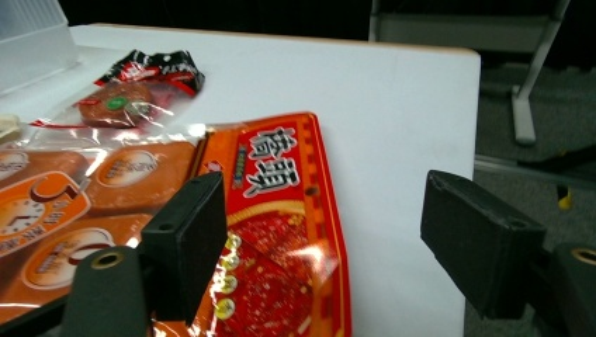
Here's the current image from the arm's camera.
Input: Please tell me the depth of the spot at <339, 27> as seen from the camera. Measure in centimetres. Reply in plain English.
Output: Somewhere near 212.4 cm.
Input: So how far away from us is the spot at <75, 181> in this picture (centimetres)? Reply in plain English.
Output: 18.3 cm.
Input: Q: distance between the spot at <346, 282> and the spot at <374, 124> (centimetres)? Reply in plain English.
Output: 16.0 cm
Input: Distance of the spot at <193, 31> from the lens (centimetres)? Reply in plain English.
Output: I'd say 51.1 cm.
Input: What's the distance to the spot at <346, 282> from the camera position (centimetres)? Reply in plain English.
Output: Its depth is about 12.1 cm.
Input: Does the spot at <374, 124> lie beyond 30 cm of the camera? Reply YES or NO.
Output: NO
Input: How far is the spot at <588, 163> from where the picture was taken (centimetres)? Reply in plain English.
Output: The camera is 100.5 cm from the spot at <588, 163>.
